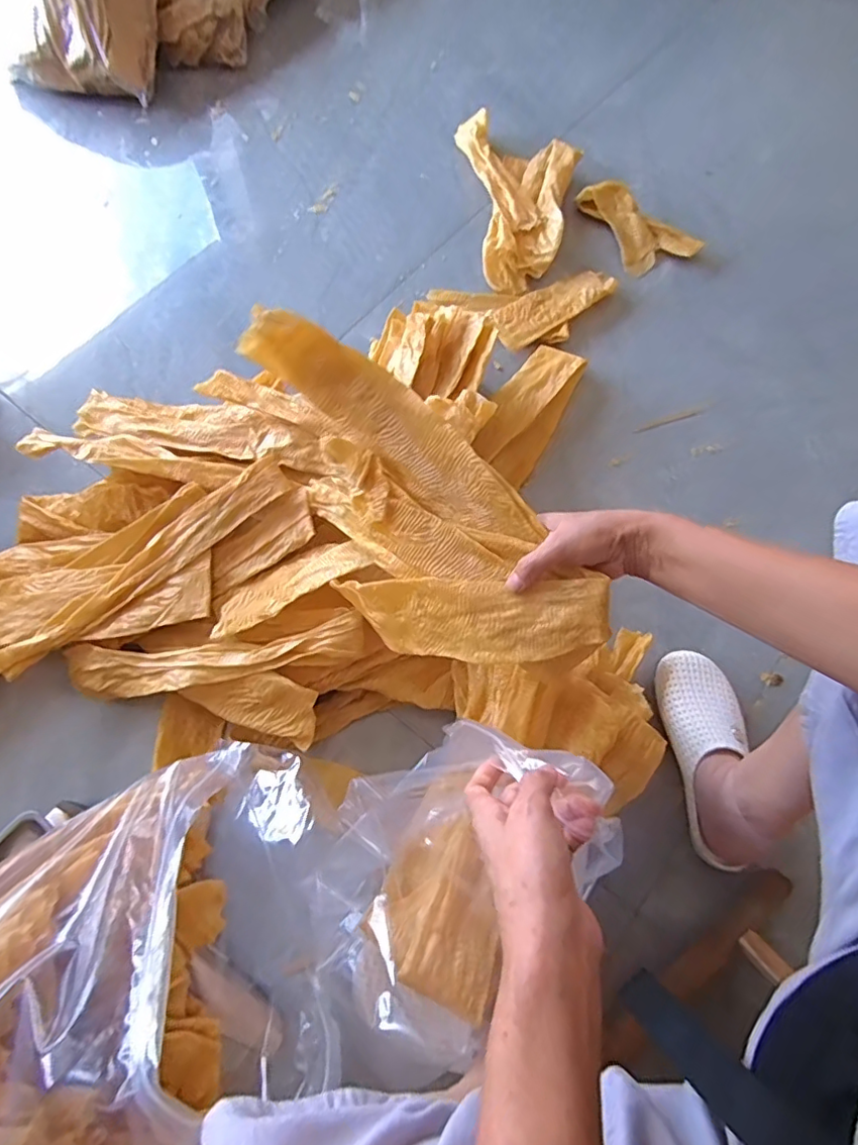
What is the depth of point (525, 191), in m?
0.972
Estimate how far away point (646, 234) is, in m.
0.962
